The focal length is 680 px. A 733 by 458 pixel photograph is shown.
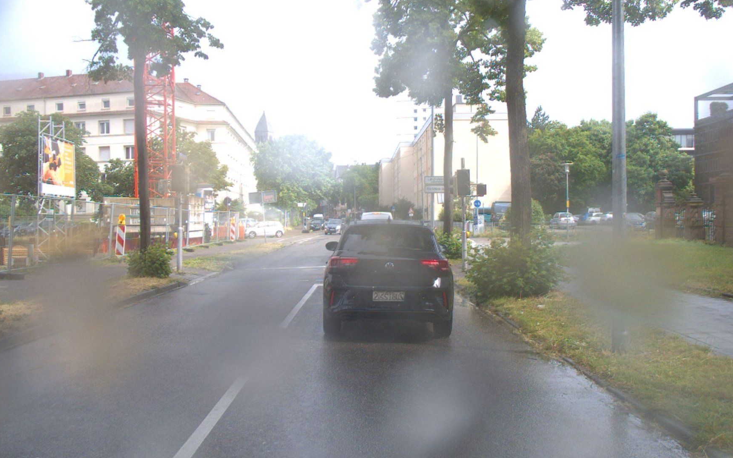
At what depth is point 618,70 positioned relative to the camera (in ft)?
25.7

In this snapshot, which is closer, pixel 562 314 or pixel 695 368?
pixel 695 368

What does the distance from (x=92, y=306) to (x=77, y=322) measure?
1.00 meters

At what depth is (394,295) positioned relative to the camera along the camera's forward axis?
338 inches

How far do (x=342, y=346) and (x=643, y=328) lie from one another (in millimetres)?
4007

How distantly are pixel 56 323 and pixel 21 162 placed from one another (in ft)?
175

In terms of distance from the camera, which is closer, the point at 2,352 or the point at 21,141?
the point at 2,352

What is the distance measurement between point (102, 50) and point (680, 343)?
43.4 ft

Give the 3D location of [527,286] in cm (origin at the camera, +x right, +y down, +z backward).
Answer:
(300, 103, -1269)

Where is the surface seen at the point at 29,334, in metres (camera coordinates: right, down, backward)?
(-4.65, 1.39, -9.55)

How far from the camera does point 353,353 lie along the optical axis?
8357mm

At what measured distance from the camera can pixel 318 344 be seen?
859 cm

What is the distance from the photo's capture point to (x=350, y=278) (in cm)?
867

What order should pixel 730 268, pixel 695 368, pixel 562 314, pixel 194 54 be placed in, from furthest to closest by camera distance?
pixel 730 268
pixel 194 54
pixel 562 314
pixel 695 368

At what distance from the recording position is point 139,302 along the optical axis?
46.6 ft

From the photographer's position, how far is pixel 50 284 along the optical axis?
52.8 feet

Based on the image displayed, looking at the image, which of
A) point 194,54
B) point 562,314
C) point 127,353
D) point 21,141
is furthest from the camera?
point 21,141

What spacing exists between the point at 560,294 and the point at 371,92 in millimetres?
16046

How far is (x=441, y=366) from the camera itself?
27.8 feet

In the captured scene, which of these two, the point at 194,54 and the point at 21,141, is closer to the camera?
the point at 194,54

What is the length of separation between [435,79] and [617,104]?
16557 millimetres

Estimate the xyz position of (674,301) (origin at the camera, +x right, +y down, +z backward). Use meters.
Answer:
(5.14, 1.16, -11.31)

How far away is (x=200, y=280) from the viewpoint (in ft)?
63.8
